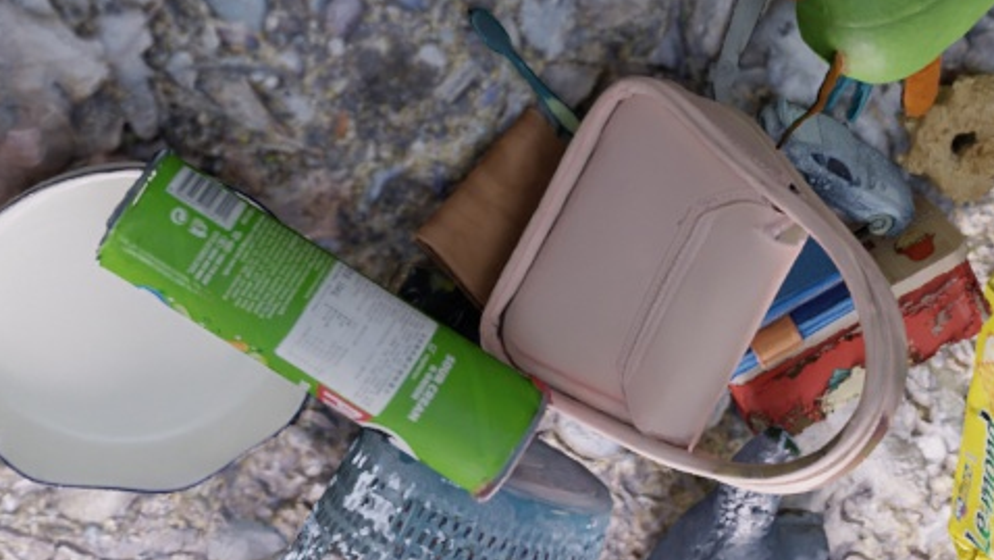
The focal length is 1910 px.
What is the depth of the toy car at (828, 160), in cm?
113.5
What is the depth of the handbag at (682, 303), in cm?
102.3
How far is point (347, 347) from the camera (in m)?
0.947
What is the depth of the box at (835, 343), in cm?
117.6
